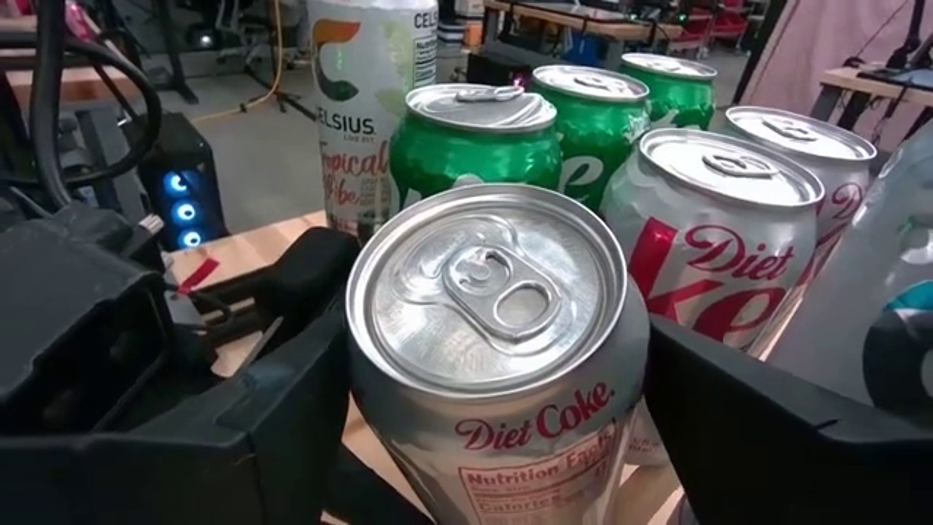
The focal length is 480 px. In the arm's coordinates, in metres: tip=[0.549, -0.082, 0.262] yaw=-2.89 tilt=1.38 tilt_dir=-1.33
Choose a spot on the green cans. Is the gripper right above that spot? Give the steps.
Green cans: at (474, 131)
Where the gripper would land: (509, 338)
Gap right in the image ≈ -0.008 m
Gap up in the image ≈ 0.068 m
Image right, in the arm's axes = (cos(yaw), sin(yaw)) = (cos(-2.89), sin(-2.89)) = (-0.969, -0.249)
Image up, in the arm's axes = (-sin(yaw), cos(yaw)) = (0.249, -0.969)
Move = gap right × image right + gap up × image up = -0.008 × (-0.969, -0.249) + 0.068 × (0.249, -0.969) = (0.025, -0.064) m
Goal = tip + move = (0.549, -0.082) + (0.025, -0.064) = (0.574, -0.146) m
Distance to move = √(0.025² + (-0.064)²) = 0.069 m
Lined up (within 0.02 m)? 0.069 ≥ 0.02, so no
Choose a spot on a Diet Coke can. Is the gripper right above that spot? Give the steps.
Diet Coke can: at (493, 315)
Where the gripper would land: (509, 338)
Gap right in the image ≈ -0.006 m
Gap up in the image ≈ -0.015 m, ignoring height (the point only appears above the landing spot because of the viewpoint)
Image right, in the arm's axes = (cos(yaw), sin(yaw)) = (cos(-2.89), sin(-2.89)) = (-0.969, -0.249)
Image up, in the arm's axes = (-sin(yaw), cos(yaw)) = (0.249, -0.969)
Move = gap right × image right + gap up × image up = -0.006 × (-0.969, -0.249) + (-0.015) × (0.249, -0.969) = (0.002, 0.016) m
Goal = tip + move = (0.549, -0.082) + (0.002, 0.016) = (0.551, -0.066) m
Distance to move = √(0.002² + 0.016²) = 0.016 m
Lined up (within 0.02 m)? 0.016 < 0.02, so yes
